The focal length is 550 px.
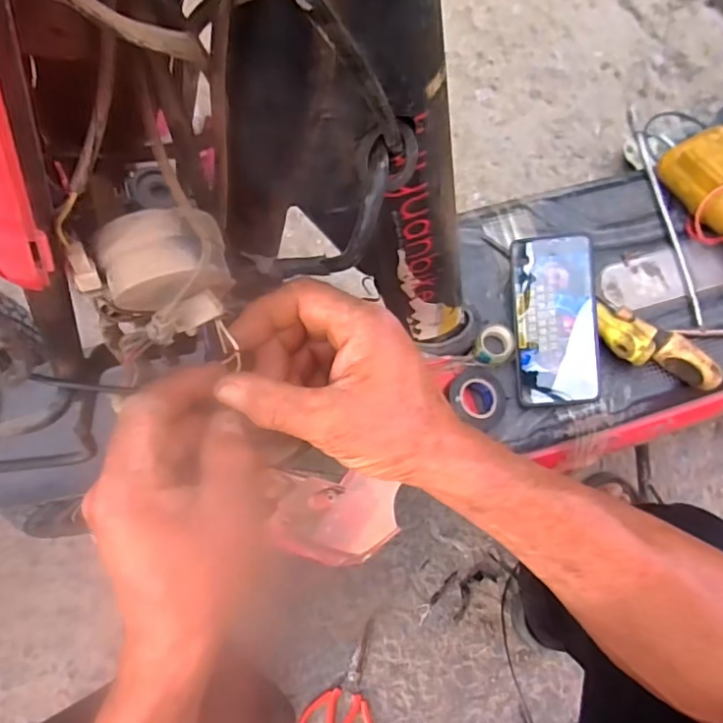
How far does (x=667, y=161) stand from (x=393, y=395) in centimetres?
48.8

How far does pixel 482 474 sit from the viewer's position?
0.279 metres

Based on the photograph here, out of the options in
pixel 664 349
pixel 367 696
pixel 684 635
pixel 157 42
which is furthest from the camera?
pixel 367 696

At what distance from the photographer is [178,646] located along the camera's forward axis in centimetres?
25.2

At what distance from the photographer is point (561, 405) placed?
0.522 metres

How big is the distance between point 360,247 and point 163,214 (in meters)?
0.092

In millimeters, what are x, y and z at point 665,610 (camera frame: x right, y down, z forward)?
(162, 133, 265)

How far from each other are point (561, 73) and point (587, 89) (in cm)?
6.1

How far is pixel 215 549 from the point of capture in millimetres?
258

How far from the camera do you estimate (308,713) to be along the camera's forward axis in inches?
28.87

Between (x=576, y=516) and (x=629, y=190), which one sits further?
(x=629, y=190)

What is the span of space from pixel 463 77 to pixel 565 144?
260mm

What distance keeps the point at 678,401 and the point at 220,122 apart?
1.649ft

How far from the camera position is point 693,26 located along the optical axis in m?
1.188

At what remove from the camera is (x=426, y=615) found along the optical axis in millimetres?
778

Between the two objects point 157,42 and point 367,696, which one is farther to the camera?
point 367,696

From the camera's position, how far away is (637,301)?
55.5 centimetres

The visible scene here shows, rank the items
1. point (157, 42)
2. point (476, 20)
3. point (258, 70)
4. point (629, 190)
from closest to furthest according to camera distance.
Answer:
point (157, 42), point (258, 70), point (629, 190), point (476, 20)

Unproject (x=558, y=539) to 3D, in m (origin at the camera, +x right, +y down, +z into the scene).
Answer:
(0.106, 0.096, 0.277)

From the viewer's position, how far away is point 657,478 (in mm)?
850

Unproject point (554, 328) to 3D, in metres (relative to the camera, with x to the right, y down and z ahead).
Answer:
(0.185, -0.029, 0.518)

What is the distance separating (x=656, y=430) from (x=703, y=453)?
41.1cm
